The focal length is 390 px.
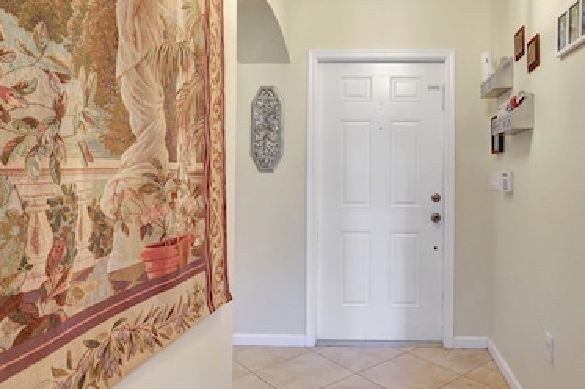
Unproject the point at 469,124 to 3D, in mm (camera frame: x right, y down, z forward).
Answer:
(1206, -472, 2402)

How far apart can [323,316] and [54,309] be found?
2.11m

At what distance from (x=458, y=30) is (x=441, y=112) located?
0.56 m

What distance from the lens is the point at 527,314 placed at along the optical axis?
68.3 inches

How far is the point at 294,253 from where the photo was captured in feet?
9.00

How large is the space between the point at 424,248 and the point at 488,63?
4.24 feet

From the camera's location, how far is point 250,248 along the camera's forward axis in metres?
2.81

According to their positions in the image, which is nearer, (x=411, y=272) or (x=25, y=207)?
(x=25, y=207)

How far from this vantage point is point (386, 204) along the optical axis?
2.62 meters

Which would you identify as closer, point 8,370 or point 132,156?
point 8,370

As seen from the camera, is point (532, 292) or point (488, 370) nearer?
point (532, 292)

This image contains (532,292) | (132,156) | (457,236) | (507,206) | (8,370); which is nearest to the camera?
(8,370)

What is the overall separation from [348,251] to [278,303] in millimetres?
598

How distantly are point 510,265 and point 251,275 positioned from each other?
170cm

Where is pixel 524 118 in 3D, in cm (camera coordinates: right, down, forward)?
(112, -37, 165)

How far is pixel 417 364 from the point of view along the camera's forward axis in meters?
2.34

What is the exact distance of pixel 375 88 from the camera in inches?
102

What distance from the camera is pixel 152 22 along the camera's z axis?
44.7 inches

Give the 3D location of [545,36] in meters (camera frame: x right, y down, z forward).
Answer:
(1.14, -0.72, 1.52)

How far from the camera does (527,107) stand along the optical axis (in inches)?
64.7

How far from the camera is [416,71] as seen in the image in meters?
2.51

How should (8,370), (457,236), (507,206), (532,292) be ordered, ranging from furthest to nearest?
1. (457,236)
2. (507,206)
3. (532,292)
4. (8,370)

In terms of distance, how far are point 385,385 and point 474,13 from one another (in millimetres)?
2414
